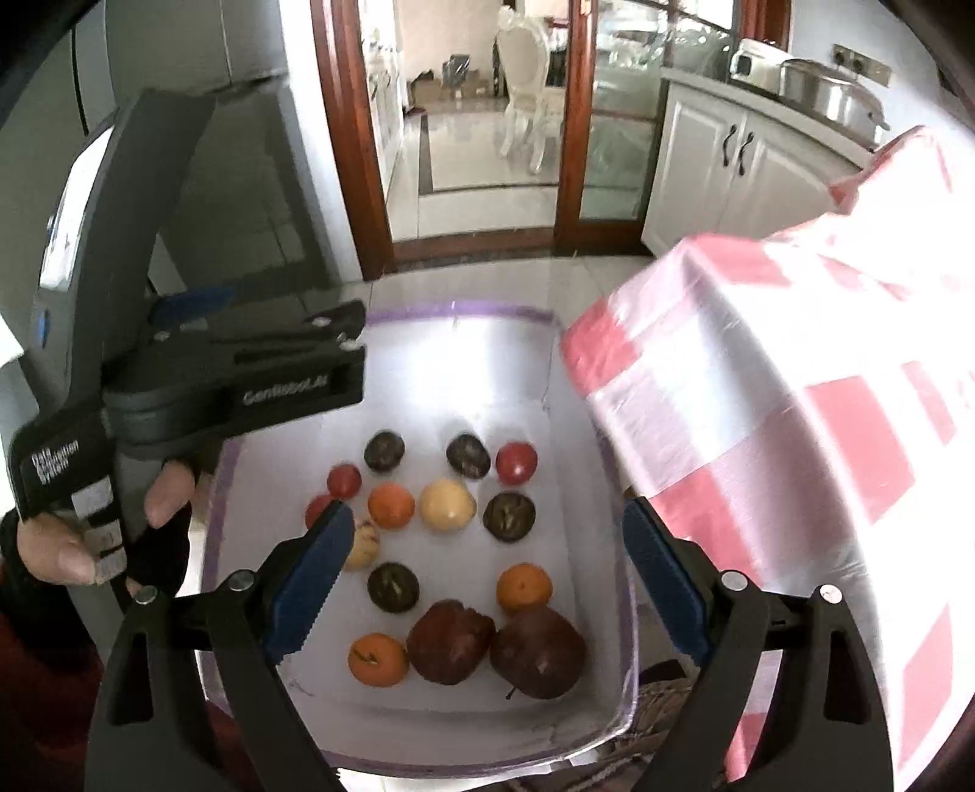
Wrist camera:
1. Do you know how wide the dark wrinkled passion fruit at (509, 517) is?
Looks like 4.3 cm.
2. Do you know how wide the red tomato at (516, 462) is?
Looks like 3.7 cm.
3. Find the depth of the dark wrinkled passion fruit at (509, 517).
The camera is 29.2 cm from the dark wrinkled passion fruit at (509, 517).
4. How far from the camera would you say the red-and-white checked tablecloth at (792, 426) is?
Its depth is about 10.3 cm.
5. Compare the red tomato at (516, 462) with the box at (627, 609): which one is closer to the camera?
The box is in front.
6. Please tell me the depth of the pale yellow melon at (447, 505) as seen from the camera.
Close to 28.8 cm.
